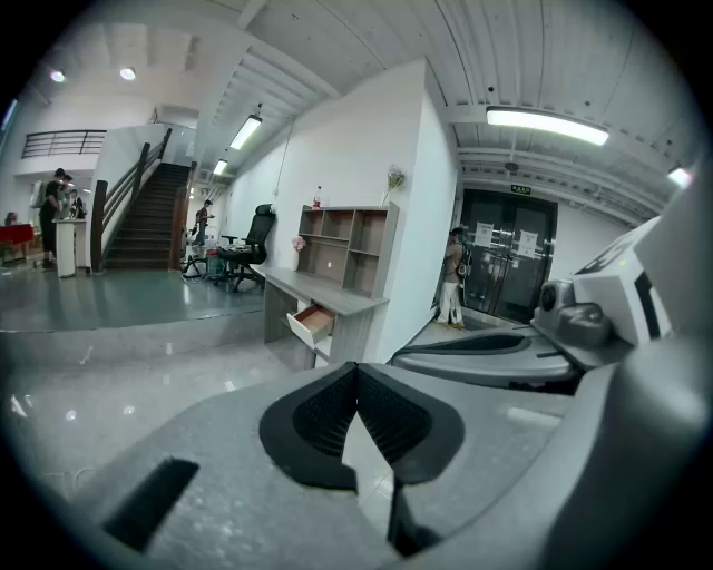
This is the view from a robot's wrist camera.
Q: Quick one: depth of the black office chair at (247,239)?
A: 193.9 centimetres.
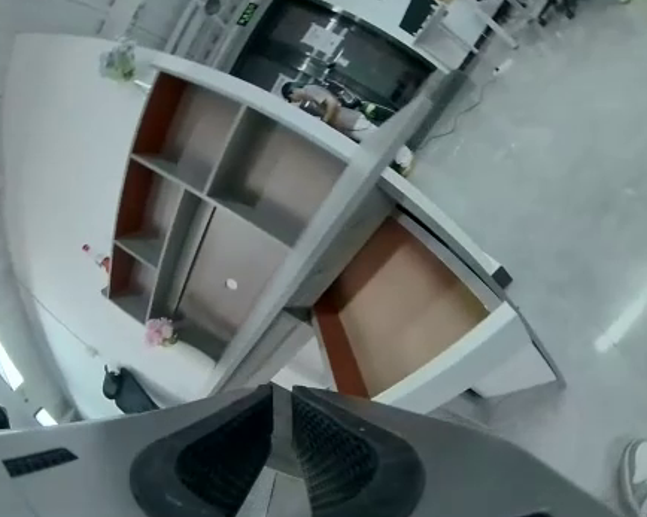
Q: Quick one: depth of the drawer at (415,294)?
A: 27.2 centimetres.
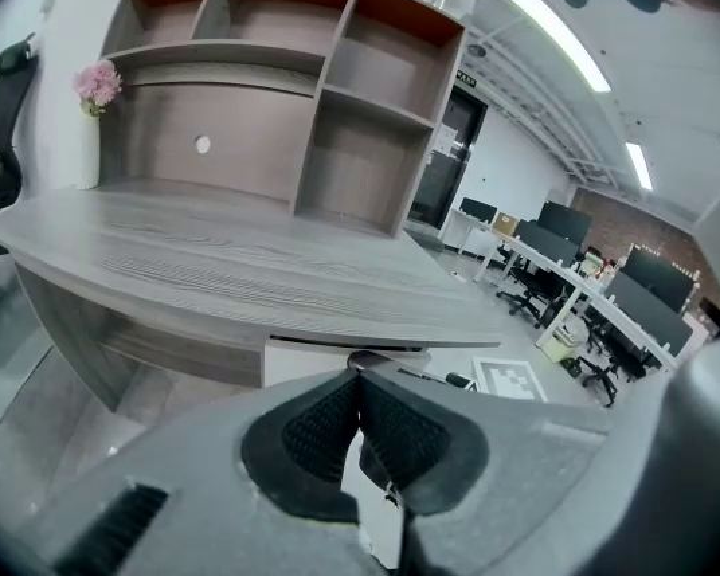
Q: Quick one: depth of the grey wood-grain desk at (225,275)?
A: 18.7 centimetres.
